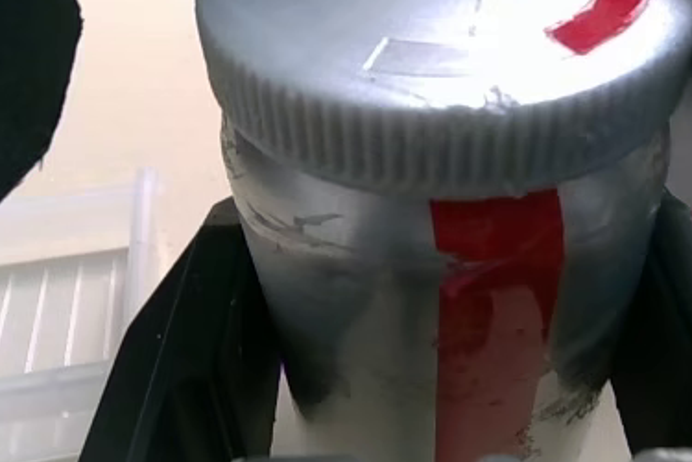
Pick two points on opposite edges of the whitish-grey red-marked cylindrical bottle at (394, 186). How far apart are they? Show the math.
True span ≈ 5.2 cm
Opposite edges: (241, 213), (666, 139)
Span in pixels = √((666 − 241)² + (213 − 139)²) = 431 px
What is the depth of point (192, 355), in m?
0.089
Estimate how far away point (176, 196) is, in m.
0.318
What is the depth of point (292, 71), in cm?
7.2
